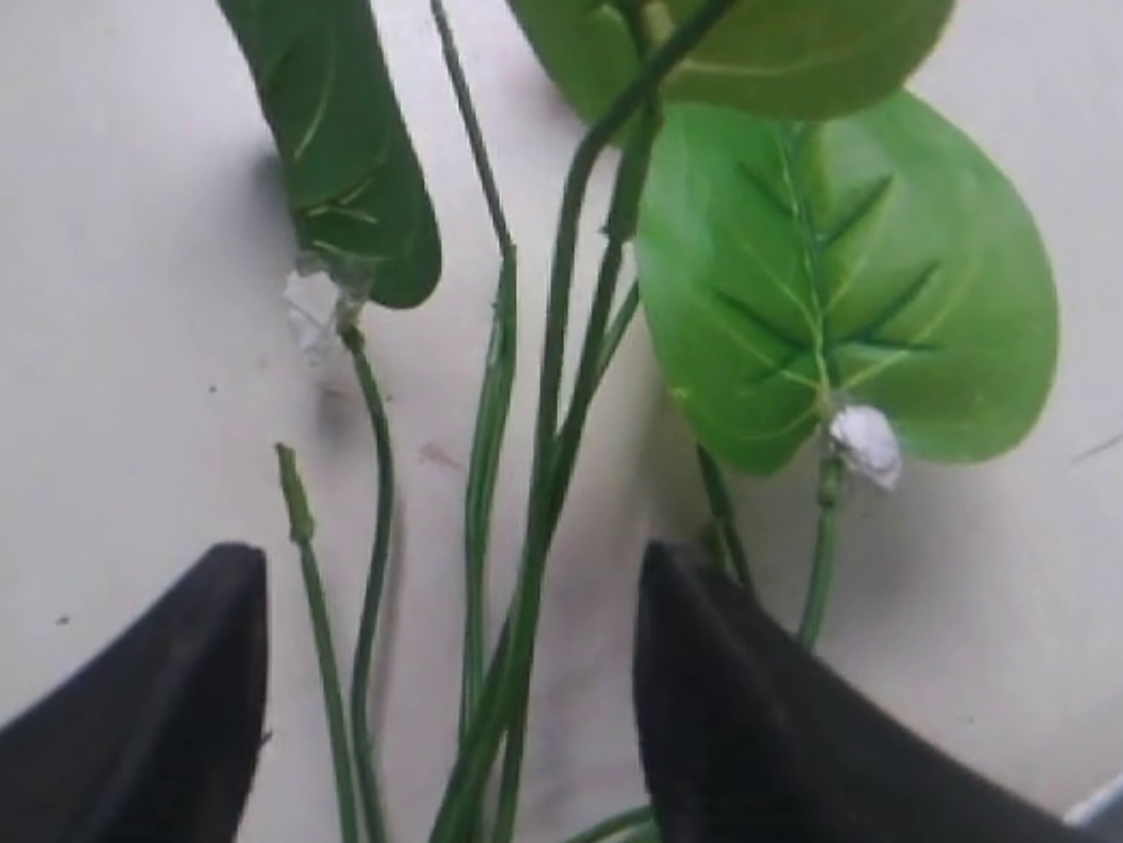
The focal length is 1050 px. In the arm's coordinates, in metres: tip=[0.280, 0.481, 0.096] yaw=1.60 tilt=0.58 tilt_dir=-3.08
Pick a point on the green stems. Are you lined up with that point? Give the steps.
Green stems: at (519, 573)
Spot straight below the gripper: (457, 597)
Offset right in the picture ≈ 0.013 m
Offset up in the picture ≈ 0.005 m
Picture right, in the arm's axes = (cos(yaw), sin(yaw)) = (cos(1.60), sin(1.60)) = (-0.029, 1.000)
Picture up, in the arm's axes = (-sin(yaw), cos(yaw)) = (-1.000, -0.029)
Move = offset right × picture right + offset up × picture up = 0.013 × (-0.029, 1.000) + 0.005 × (-1.000, -0.029) = (-0.005, 0.013) m
Target = tip + move = (0.280, 0.481) + (-0.005, 0.013) = (0.275, 0.494) m
Distance to move = √((-0.005)² + 0.013²) = 0.014 m
Lined up (within 0.02 m)? 0.014 < 0.02, so yes
